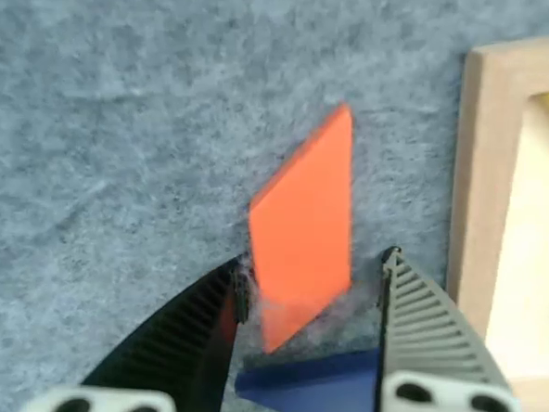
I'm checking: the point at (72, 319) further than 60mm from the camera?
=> Yes
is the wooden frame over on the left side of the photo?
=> no, the wooden frame is on the right side.
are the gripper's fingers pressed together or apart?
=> apart
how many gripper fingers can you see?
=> two
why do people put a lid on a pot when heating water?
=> it traps the heat so the water boils faster.
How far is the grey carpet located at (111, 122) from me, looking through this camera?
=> 99mm
